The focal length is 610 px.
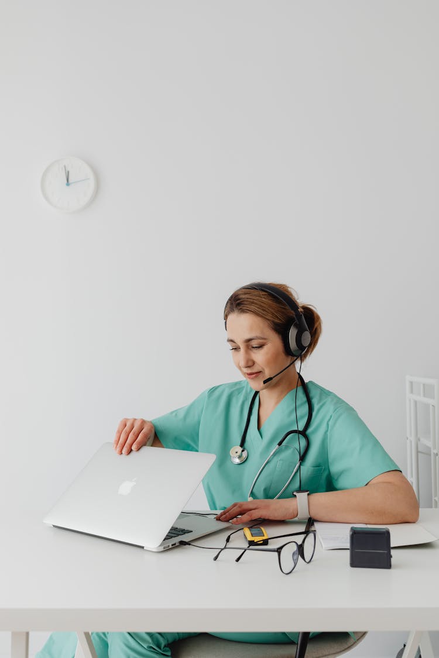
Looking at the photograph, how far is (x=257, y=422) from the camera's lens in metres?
1.37

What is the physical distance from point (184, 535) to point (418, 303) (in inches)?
57.6

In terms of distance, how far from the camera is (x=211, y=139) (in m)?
2.24

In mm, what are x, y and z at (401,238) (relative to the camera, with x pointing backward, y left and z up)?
(-2191, -655, 325)

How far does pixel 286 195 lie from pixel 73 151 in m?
0.80

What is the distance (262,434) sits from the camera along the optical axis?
1.34m

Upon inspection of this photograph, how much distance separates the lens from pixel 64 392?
7.33 ft

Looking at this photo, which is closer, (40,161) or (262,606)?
(262,606)

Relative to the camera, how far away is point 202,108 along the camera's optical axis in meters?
2.25

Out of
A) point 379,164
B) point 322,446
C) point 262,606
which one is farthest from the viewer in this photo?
point 379,164

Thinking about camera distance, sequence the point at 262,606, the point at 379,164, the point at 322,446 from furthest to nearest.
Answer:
the point at 379,164 → the point at 322,446 → the point at 262,606

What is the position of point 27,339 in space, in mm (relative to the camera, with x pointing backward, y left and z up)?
(-2238, 708, -39)

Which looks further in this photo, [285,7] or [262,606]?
[285,7]

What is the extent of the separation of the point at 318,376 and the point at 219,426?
2.89ft

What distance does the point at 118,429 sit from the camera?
126 cm

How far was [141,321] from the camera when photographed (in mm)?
2238

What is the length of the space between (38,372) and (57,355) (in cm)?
9

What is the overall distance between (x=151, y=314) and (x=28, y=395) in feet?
1.77

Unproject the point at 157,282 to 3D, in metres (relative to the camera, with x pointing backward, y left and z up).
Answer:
(-2.24, 0.23, 0.17)

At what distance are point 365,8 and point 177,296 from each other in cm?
126

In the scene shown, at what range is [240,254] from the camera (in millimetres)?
2232

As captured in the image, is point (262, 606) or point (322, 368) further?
point (322, 368)

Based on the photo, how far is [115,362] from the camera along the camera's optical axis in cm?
223
